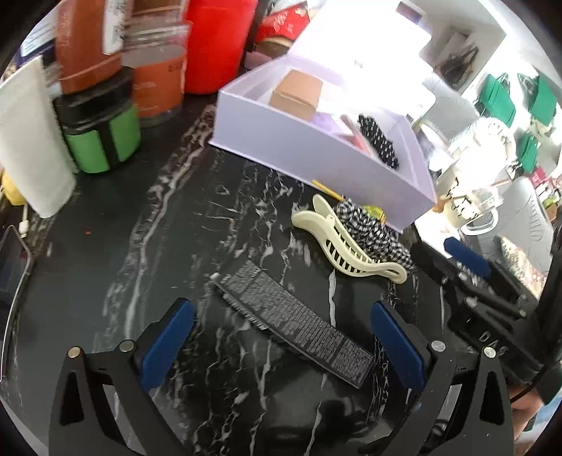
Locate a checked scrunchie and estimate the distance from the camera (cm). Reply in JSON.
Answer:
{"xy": [372, 233], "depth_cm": 15.9}

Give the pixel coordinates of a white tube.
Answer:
(32, 140)

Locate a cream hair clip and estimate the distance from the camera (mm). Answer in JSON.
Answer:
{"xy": [351, 246], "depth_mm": 161}

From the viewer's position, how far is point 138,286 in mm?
115

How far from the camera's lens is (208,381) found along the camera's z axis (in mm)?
104

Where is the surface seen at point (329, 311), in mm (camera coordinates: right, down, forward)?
(36, 54, 148)

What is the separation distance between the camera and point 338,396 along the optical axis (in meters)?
0.119

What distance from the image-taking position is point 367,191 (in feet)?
0.600

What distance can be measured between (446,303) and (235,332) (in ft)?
0.780

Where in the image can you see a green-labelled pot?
[102, 137]

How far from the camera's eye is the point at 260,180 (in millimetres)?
184

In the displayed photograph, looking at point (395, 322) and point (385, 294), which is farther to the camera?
point (385, 294)

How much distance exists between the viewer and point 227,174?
0.176 meters

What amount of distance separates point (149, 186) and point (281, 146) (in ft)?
0.377

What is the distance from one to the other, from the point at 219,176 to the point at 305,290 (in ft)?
0.379

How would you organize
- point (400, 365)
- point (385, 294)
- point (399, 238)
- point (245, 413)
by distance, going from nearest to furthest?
point (400, 365) → point (245, 413) → point (385, 294) → point (399, 238)

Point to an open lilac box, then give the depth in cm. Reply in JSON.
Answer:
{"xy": [316, 161], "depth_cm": 17.5}

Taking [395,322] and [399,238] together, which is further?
[399,238]

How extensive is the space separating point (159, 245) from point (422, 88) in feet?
1.883

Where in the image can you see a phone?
[11, 277]

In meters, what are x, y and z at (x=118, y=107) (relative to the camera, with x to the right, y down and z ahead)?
(-0.120, -0.097, 0.105)

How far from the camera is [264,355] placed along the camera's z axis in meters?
0.121

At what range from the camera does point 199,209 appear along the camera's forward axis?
153mm
